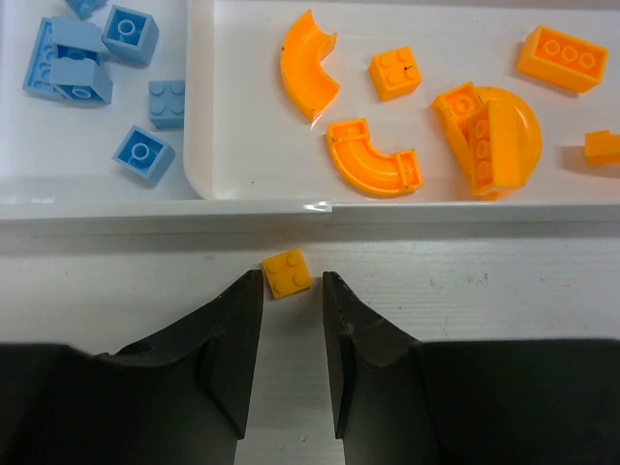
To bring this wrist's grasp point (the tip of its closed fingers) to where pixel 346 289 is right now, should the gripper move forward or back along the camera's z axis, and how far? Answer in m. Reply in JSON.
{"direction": "back", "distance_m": 0.029}

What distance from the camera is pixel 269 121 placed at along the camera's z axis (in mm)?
156

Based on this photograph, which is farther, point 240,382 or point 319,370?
point 319,370

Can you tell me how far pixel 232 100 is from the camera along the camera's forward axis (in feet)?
0.511

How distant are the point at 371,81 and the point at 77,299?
0.149 metres

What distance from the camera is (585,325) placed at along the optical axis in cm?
15.9

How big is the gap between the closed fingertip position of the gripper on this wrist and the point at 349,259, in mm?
23

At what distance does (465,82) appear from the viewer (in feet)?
0.539

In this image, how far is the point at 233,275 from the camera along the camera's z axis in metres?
0.153

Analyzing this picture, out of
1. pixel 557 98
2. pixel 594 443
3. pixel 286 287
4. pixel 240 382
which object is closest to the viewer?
pixel 594 443

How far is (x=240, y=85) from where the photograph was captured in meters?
0.157

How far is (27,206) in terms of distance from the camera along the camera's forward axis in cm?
10.9

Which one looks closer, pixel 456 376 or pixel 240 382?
pixel 456 376

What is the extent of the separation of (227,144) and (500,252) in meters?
0.123

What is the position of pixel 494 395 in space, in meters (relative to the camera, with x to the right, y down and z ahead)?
(0.015, 0.013, 0.031)

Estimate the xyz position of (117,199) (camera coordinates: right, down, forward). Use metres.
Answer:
(-0.078, -0.016, 0.151)

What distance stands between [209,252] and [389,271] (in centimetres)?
7.4

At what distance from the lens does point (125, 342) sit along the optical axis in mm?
148

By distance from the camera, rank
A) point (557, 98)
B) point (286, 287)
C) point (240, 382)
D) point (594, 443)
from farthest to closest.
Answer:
point (557, 98)
point (286, 287)
point (240, 382)
point (594, 443)

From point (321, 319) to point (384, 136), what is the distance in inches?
3.17

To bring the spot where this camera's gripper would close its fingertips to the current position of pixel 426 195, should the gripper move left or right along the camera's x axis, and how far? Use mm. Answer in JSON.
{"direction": "right", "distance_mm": 54}

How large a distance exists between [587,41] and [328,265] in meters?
0.156

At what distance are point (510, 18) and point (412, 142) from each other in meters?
0.075

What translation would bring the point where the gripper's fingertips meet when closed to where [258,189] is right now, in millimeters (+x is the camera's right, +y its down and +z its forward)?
(-16, -36, 4)

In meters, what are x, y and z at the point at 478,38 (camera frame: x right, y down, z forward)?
(0.074, -0.089, 0.167)

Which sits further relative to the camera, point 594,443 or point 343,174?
point 343,174

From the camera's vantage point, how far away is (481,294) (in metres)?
0.158
